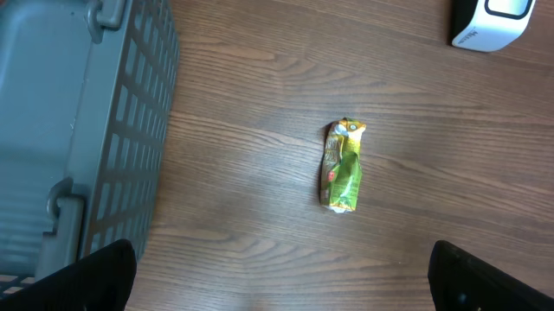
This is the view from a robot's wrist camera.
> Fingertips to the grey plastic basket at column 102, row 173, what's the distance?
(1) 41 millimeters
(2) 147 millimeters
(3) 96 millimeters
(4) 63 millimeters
2
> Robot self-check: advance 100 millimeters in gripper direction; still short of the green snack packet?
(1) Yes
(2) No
1
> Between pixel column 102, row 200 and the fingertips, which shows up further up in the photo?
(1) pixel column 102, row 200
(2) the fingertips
1
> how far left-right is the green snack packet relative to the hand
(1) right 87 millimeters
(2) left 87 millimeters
1
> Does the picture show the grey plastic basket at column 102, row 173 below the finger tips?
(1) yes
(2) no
2
